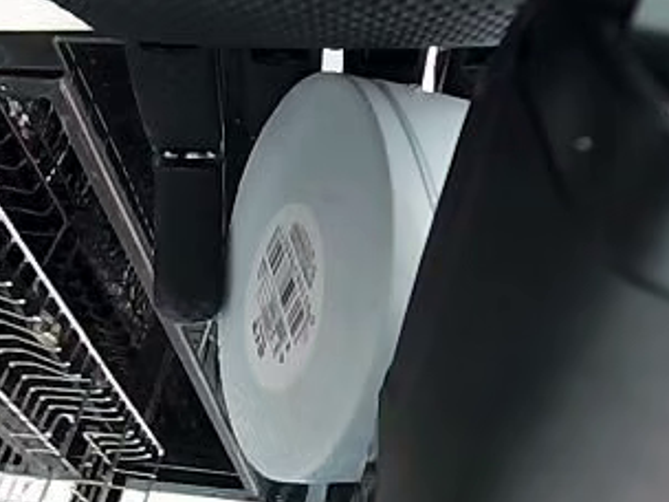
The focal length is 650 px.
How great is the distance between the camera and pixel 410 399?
64 millimetres

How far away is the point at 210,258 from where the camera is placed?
0.13 meters

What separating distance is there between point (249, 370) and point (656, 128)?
0.08 m

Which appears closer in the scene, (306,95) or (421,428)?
(421,428)

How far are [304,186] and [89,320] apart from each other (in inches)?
18.48

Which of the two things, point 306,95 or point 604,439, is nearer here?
point 604,439

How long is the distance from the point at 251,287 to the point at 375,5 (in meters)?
0.06

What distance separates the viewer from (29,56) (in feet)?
1.03

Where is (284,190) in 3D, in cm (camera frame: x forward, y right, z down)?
(10.3, -0.8, -1.0)

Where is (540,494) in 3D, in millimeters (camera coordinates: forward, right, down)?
(55, 17, 20)

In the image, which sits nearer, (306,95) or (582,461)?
(582,461)

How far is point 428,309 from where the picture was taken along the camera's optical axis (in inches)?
2.41

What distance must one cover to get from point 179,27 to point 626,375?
0.07m

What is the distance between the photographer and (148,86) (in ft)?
0.40

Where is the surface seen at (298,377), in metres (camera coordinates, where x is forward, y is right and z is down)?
(0.095, -0.005, 0.018)

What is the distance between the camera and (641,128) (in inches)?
1.69

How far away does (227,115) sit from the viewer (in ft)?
0.41

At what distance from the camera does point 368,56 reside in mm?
115

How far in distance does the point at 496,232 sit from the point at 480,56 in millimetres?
63

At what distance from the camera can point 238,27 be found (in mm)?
84
